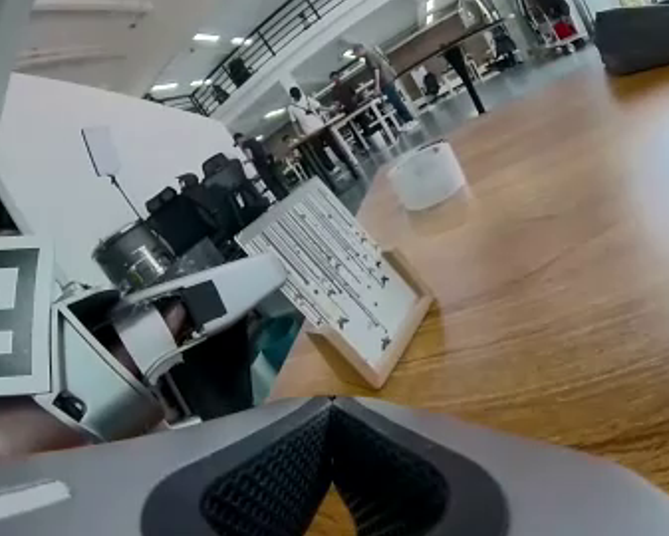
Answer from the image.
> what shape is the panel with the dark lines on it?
it's a flat rectangle.
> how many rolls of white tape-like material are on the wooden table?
just one
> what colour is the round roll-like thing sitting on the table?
white
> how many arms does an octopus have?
an octopus has eight arms.
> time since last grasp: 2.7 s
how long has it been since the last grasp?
2.7 seconds
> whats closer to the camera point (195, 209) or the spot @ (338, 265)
the spot @ (338, 265)
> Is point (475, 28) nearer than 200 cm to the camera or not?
yes
